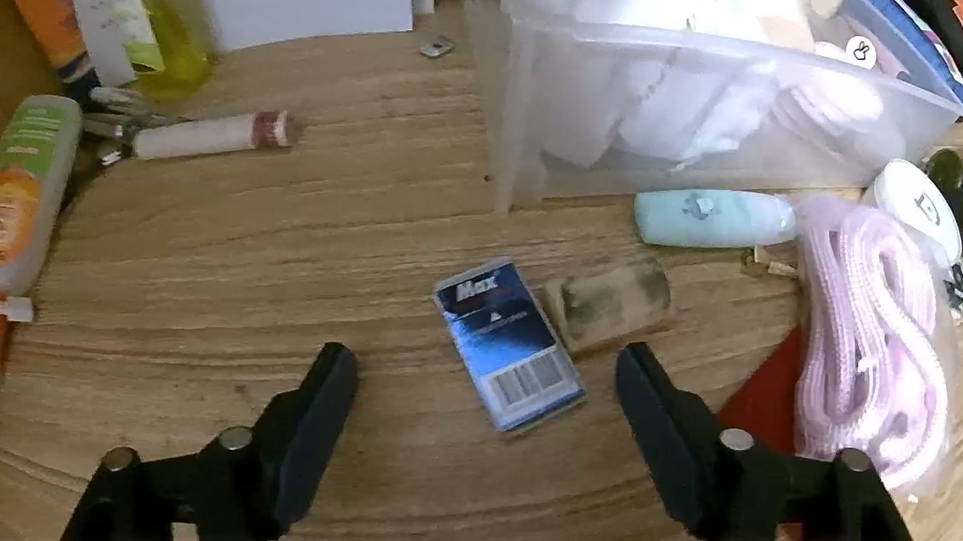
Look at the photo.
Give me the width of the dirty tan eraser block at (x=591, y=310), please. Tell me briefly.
The dirty tan eraser block at (x=591, y=310) measures 2.1 centimetres across.
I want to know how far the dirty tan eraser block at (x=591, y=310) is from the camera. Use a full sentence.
The camera depth at the dirty tan eraser block at (x=591, y=310) is 12.8 centimetres.
